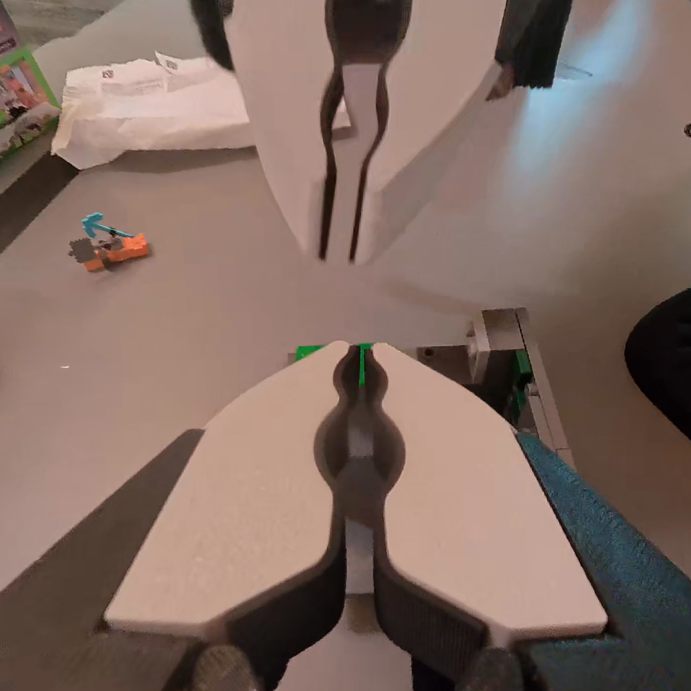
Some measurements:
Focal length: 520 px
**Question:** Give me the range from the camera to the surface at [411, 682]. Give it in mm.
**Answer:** 199mm

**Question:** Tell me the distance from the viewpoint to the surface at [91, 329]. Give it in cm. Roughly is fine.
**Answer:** 34cm

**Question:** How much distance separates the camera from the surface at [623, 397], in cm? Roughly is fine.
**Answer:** 28cm

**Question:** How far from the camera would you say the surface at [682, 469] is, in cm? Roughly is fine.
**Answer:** 25cm

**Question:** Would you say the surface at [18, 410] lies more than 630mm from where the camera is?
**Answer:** nope

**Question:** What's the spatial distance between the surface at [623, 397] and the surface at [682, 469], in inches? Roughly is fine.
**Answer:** 2in

